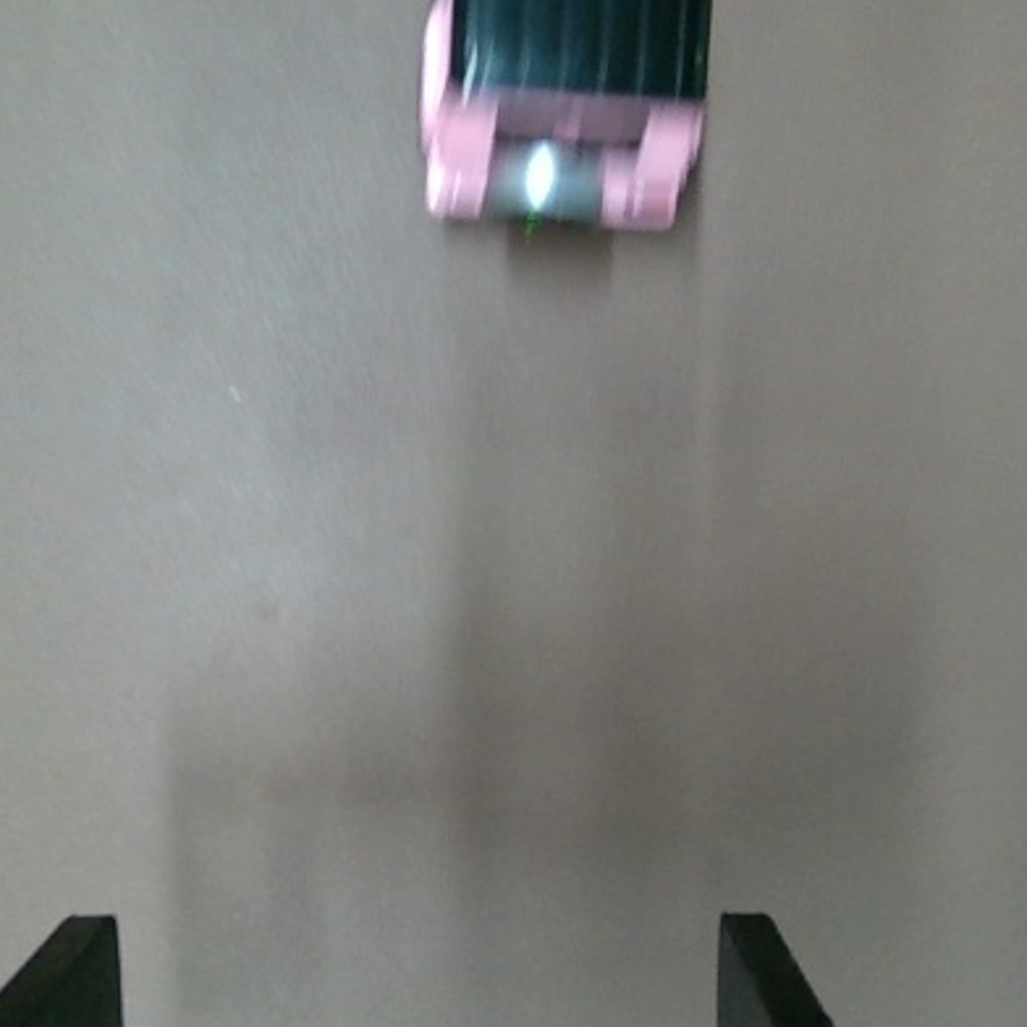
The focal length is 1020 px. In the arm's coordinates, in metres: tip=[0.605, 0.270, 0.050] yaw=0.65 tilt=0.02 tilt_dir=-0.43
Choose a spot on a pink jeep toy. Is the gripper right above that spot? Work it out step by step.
Pink jeep toy: pixel (567, 37)
Spot straight below the gripper: (435, 807)
Error right in the image ≈ 0.029 m
Error up in the image ≈ 0.149 m
Image right, in the arm's axes = (cos(yaw), sin(yaw)) = (cos(0.65), sin(0.65)) = (0.796, 0.605)
Image up, in the arm's axes = (-sin(yaw), cos(yaw)) = (-0.605, 0.796)
Move = error right × image right + error up × image up = 0.029 × (0.796, 0.605) + 0.149 × (-0.605, 0.796) = (-0.067, 0.136) m
Target = tip + move = (0.605, 0.270) + (-0.067, 0.136) = (0.538, 0.406) m
Distance to move = √((-0.067)² + 0.136²) = 0.152 m
Lined up (within 0.02 m)? 0.152 ≥ 0.02, so no
